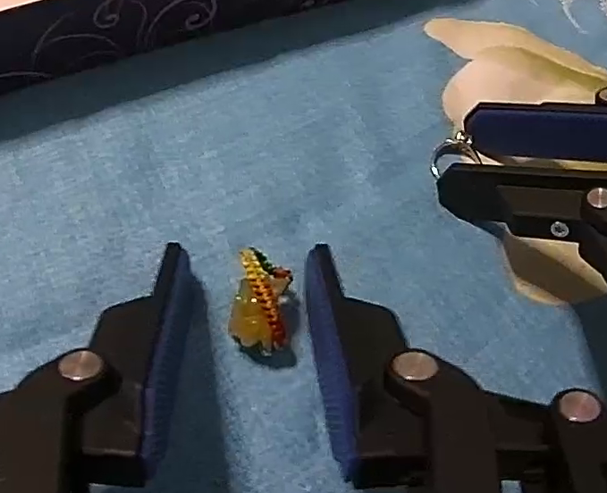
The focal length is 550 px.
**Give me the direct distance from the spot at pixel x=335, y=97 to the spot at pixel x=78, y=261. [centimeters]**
~9.4 cm

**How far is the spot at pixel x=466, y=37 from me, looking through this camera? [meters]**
~0.204 m

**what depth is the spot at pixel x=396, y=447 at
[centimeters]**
~7.5 cm

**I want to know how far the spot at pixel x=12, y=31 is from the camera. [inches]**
~4.8 in

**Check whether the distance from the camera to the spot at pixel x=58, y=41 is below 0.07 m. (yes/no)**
No

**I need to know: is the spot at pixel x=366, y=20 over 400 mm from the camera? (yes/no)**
No

